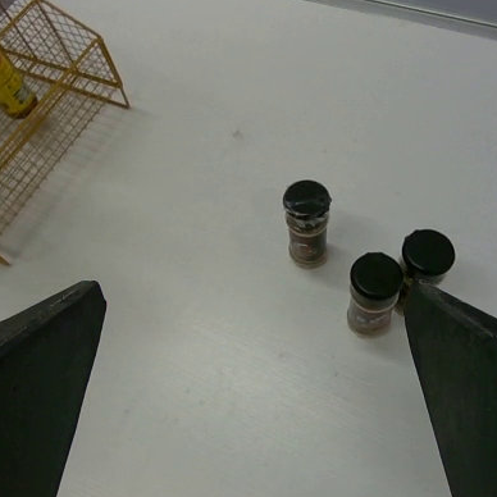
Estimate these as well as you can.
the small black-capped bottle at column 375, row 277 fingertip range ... 10.4 in
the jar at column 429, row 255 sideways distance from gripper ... right by 5.5 in
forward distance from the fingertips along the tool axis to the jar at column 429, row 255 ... 6.2 in
